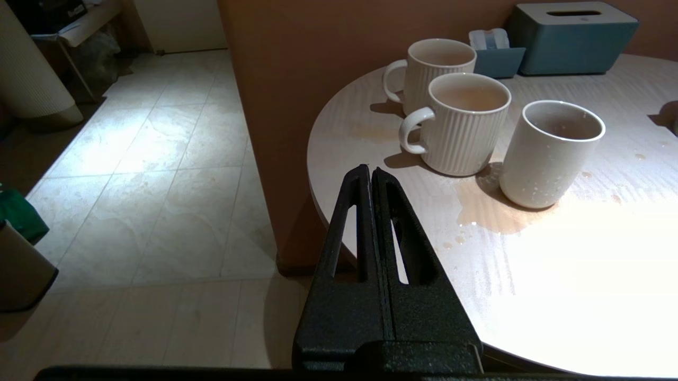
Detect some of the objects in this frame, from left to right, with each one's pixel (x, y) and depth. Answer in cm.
white cylindrical column: [29, 87]; 162.2 cm
clear plastic bag: [95, 58]; 201.8 cm
white ceramic cup: [427, 60]; 52.2 cm
white ceramic cup: [463, 115]; 37.6 cm
white ceramic cup: [552, 141]; 32.9 cm
teal tissue box: [586, 37]; 57.1 cm

